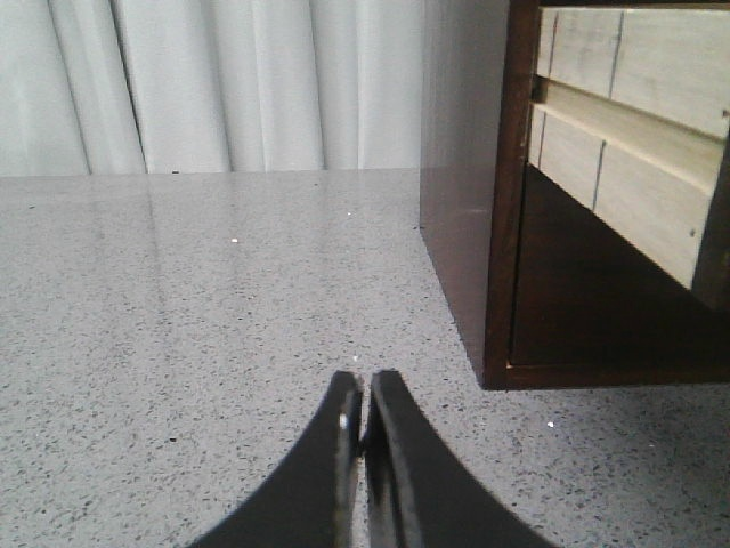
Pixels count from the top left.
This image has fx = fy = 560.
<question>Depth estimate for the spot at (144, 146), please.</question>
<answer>71.5 centimeters</answer>
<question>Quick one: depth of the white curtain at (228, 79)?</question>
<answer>69.6 centimeters</answer>
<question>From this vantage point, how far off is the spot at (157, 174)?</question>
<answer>73.0 centimeters</answer>
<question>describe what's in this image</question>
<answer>A dark gripper points across a speckled grey surface, with a dark brown wooden unit holding pale wood panels on the right and a pale curtain behind.</answer>
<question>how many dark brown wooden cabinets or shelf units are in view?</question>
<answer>There is one.</answer>
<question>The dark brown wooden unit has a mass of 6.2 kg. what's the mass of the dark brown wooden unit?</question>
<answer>Its mass is 6.2 kg.</answer>
